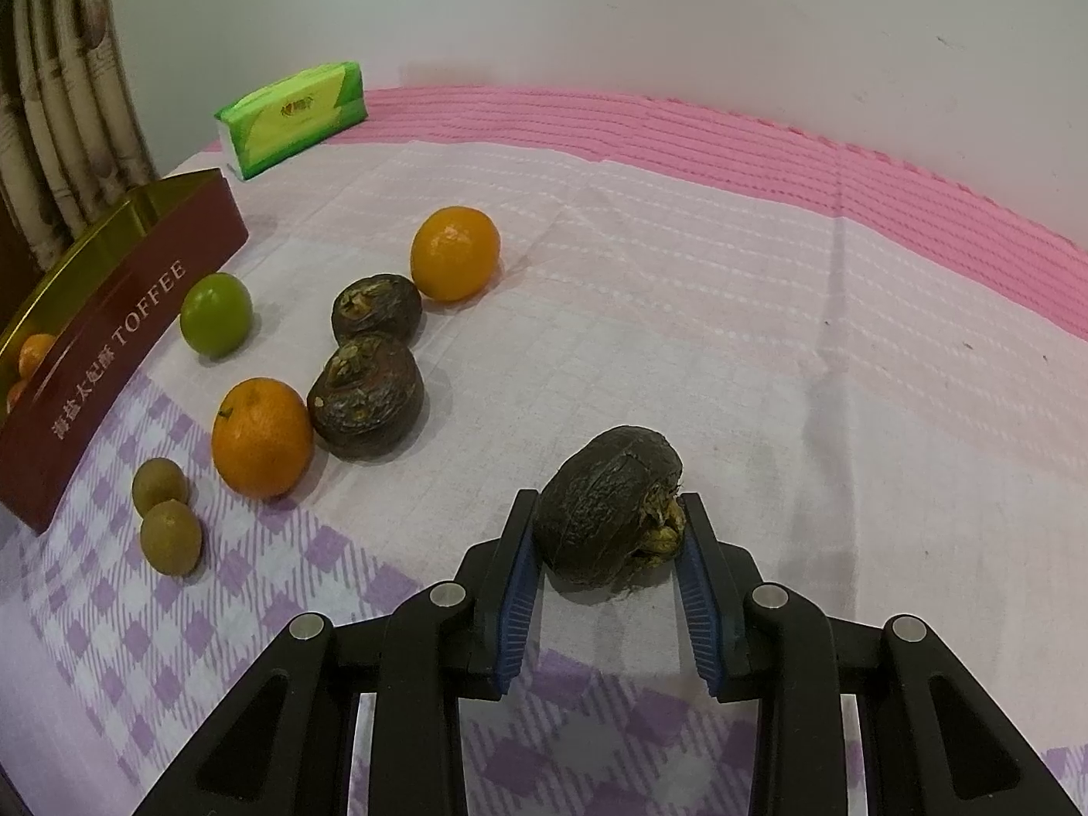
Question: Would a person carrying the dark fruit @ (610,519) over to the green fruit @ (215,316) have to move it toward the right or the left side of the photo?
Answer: left

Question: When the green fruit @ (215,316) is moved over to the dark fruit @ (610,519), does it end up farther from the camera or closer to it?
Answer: closer

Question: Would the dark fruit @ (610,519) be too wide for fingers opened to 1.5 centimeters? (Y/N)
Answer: Y

